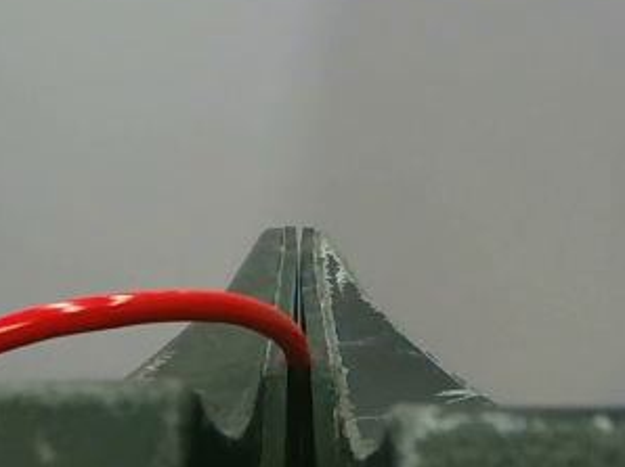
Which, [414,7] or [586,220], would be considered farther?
[586,220]

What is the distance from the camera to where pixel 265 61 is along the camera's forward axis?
69.7 cm

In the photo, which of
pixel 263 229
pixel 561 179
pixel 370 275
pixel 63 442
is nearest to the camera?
pixel 63 442

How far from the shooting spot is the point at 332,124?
0.734m

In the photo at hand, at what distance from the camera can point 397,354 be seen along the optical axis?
0.090 meters

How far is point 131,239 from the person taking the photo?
0.688 m

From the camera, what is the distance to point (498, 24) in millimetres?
779

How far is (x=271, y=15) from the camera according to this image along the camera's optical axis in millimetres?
690

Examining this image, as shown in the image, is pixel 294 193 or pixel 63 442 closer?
pixel 63 442

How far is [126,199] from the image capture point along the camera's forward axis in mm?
679

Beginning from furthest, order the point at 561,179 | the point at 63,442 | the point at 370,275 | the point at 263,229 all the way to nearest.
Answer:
1. the point at 561,179
2. the point at 370,275
3. the point at 263,229
4. the point at 63,442

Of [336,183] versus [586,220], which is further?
[586,220]

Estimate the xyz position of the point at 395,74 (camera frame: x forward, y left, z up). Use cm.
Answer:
(74.7, -7.6, 14.6)

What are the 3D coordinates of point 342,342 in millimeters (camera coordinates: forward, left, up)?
(93, -3, -12)

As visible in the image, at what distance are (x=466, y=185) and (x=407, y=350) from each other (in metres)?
0.728

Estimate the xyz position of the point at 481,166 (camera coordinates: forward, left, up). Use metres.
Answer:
(0.807, -0.165, 0.066)

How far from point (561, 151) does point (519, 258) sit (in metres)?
0.118

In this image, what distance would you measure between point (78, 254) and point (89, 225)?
2.5 centimetres

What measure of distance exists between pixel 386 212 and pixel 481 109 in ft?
0.452

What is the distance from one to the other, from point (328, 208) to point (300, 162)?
51 mm

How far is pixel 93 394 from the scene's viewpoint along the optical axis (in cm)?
3.6

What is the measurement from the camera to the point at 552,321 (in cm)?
88.5

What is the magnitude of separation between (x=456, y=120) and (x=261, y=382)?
72.6cm
